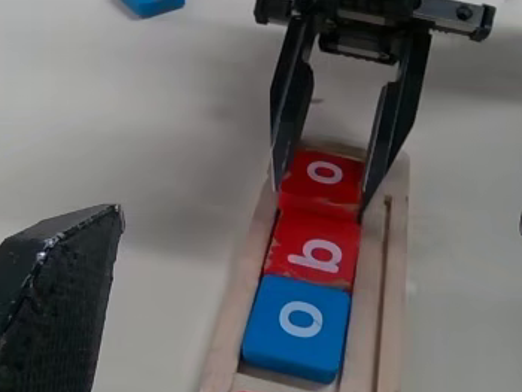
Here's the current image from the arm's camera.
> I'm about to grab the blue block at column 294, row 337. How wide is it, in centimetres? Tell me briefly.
Measured across, the blue block at column 294, row 337 comes to 3.1 centimetres.
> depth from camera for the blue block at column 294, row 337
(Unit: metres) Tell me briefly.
In camera coordinates, the blue block at column 294, row 337 has a depth of 0.187 metres.
